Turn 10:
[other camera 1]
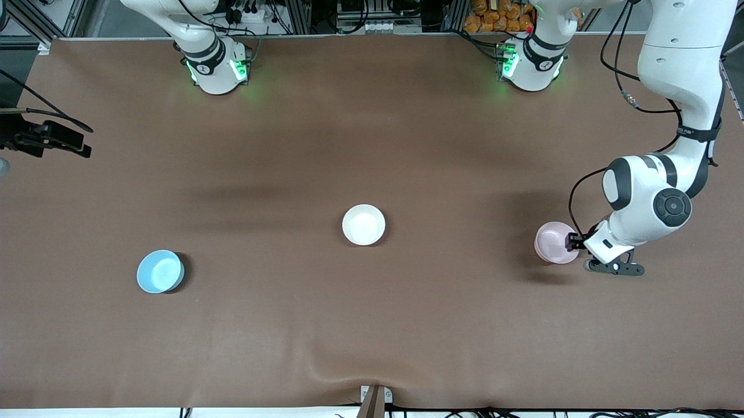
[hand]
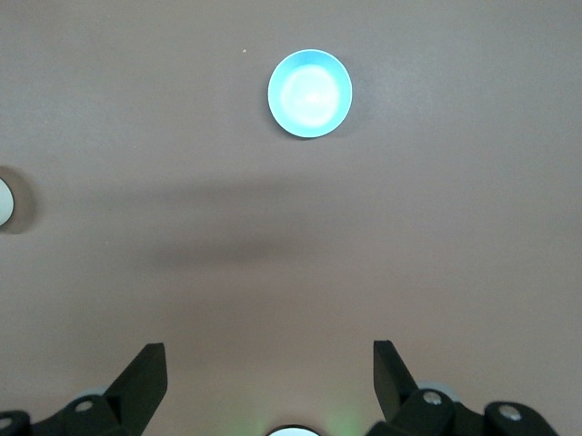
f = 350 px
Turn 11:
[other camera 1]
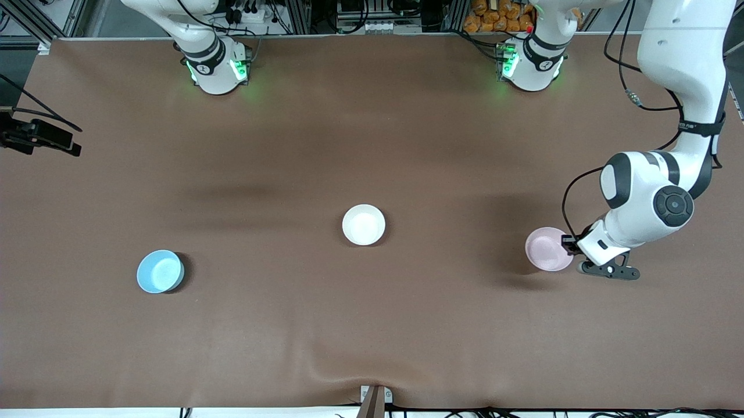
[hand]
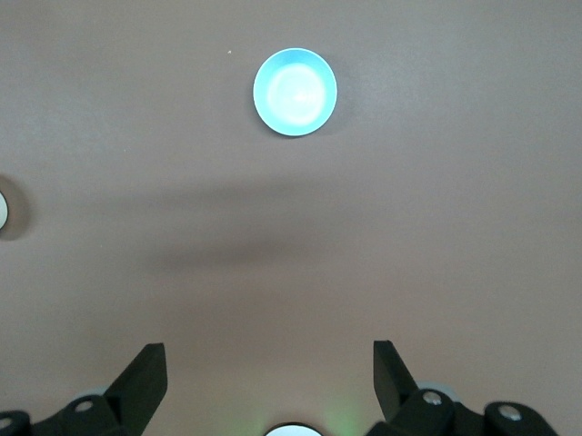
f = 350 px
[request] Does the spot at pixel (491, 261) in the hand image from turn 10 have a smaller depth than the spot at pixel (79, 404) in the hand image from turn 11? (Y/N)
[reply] N
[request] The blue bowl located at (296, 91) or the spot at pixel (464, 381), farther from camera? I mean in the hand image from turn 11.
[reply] spot at pixel (464, 381)
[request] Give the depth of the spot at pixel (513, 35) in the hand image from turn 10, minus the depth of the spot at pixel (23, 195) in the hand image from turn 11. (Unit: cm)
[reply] -9.8
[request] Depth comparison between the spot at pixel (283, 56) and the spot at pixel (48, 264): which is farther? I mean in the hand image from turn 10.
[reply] spot at pixel (48, 264)
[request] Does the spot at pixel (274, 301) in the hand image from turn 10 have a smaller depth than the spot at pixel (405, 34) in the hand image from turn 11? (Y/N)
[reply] N
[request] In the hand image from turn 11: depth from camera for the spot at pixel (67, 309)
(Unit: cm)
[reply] 65.1
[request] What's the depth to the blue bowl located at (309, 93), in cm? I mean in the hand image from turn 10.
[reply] 53.8
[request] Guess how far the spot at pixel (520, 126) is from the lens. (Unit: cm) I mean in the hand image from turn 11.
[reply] 53.6
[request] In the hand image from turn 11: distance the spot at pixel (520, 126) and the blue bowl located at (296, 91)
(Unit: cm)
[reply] 35.0
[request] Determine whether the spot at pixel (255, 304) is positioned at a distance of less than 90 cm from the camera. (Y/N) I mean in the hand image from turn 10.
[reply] Y
